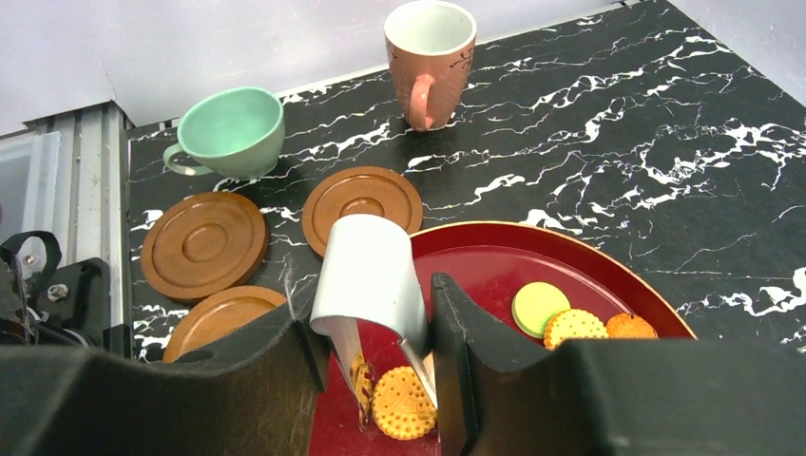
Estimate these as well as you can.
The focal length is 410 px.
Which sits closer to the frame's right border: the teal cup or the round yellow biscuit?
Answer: The round yellow biscuit.
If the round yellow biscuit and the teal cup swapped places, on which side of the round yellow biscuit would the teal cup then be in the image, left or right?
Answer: Right.
